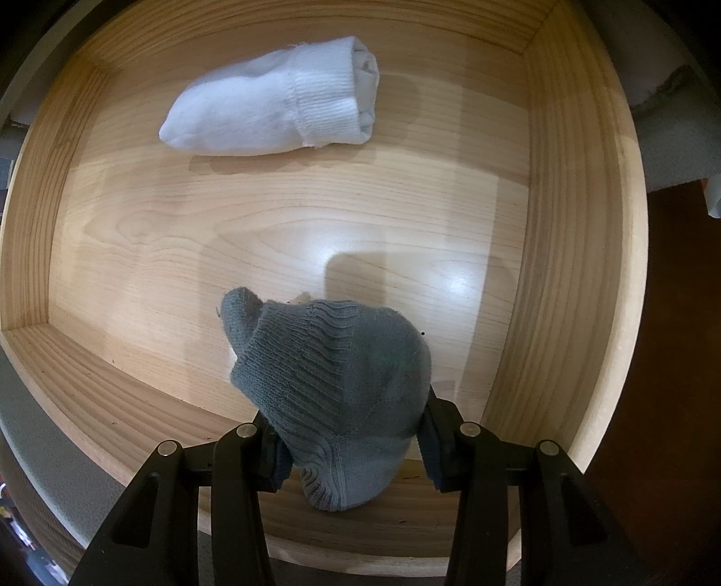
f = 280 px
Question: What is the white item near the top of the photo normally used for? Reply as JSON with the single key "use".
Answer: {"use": "worn on the foot"}

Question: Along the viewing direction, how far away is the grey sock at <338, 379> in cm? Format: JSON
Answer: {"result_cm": 7.4}

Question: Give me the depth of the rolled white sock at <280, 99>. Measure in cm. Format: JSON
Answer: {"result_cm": 8.1}

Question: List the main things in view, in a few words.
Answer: White sock, grey sock, wooden box or drawer, black gripper

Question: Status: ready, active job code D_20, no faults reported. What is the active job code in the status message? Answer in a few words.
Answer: D_20

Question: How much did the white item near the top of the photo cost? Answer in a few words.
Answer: Can't tell from the photo

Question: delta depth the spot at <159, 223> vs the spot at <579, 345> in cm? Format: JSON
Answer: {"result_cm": 5.5}

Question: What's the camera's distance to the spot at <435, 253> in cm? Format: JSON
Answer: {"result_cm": 12.5}

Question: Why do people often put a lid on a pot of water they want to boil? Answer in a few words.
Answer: To keep heat in

